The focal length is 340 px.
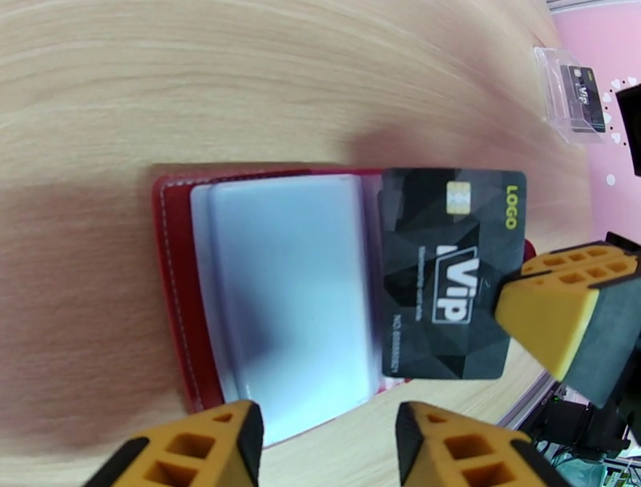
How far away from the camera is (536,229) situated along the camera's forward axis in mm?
260

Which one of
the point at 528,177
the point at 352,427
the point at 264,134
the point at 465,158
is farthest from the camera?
the point at 528,177

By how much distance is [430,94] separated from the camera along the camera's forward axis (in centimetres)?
16.7

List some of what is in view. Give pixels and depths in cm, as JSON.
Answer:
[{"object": "black card", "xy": [453, 271], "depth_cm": 11.8}, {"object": "open card holder", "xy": [171, 280], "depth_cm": 9.4}, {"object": "table", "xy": [240, 79], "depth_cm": 10.8}]

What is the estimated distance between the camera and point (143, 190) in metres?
0.09

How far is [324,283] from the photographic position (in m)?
0.12

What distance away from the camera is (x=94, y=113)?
0.08 metres

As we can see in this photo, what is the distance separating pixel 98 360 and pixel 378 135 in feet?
0.47

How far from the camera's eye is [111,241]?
0.09 metres

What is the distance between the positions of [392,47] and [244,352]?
0.521 ft

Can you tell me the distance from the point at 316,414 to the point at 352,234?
7.2cm

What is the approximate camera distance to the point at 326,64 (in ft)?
0.42

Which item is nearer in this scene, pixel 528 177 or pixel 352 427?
pixel 352 427

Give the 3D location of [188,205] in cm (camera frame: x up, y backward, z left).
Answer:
(1.4, -9.4, 4.1)

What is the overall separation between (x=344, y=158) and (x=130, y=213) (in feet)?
0.28

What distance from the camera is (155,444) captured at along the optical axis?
60 millimetres

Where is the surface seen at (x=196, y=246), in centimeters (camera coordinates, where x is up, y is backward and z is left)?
(0.1, -9.5, 3.8)

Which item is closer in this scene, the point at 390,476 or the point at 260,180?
the point at 260,180
